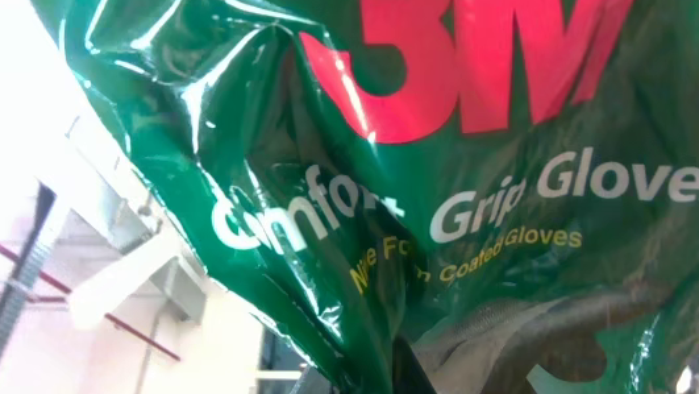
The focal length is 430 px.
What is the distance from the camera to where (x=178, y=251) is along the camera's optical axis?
3362mm

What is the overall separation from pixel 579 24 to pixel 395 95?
0.107ft

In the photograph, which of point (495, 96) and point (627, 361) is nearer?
point (495, 96)

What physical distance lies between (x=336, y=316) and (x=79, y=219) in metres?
2.996

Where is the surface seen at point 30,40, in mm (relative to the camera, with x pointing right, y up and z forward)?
(-1529, 752, 2095)

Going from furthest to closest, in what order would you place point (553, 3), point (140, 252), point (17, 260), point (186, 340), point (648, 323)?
point (186, 340) > point (140, 252) > point (17, 260) > point (648, 323) > point (553, 3)

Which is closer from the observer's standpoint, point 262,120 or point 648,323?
point 262,120

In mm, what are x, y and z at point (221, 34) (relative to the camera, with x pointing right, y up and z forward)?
(-19, 25, 66)

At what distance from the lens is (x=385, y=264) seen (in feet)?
0.257

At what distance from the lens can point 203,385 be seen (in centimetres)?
336.9

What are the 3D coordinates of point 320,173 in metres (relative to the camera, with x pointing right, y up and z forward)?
(-0.005, 0.004, 0.072)

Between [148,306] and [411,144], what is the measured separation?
3.642m

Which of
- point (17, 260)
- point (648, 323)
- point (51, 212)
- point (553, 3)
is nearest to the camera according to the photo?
point (553, 3)

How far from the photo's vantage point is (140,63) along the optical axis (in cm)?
6.5

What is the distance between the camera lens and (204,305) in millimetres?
3642

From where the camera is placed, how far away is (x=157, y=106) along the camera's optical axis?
6.7 centimetres

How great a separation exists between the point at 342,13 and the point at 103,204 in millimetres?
2992

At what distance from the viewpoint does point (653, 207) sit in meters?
0.082

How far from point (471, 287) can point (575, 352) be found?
3.2cm

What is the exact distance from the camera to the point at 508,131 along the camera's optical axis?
74 mm

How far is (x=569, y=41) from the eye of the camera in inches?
2.72

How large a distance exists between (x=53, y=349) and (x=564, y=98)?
10.001 ft

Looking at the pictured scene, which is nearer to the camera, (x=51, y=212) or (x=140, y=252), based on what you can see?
(x=51, y=212)
